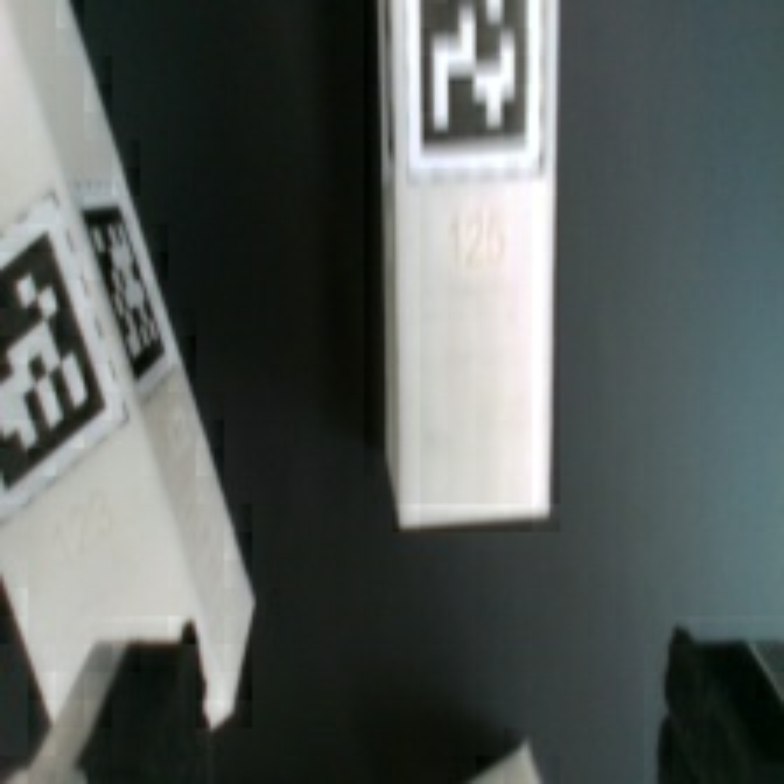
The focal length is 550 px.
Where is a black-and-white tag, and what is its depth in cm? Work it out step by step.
Location: (474, 78)
Edges: (407, 87), (540, 87)
Apparent size = 540 - 407 = 133 px
Physical size ≈ 2.4 cm
Depth = focal length · physical size / apparent size = 550 · 2.4 / 133 = 9.9 cm
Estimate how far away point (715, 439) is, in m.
0.148
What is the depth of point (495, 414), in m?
0.106
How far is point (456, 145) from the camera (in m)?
0.099
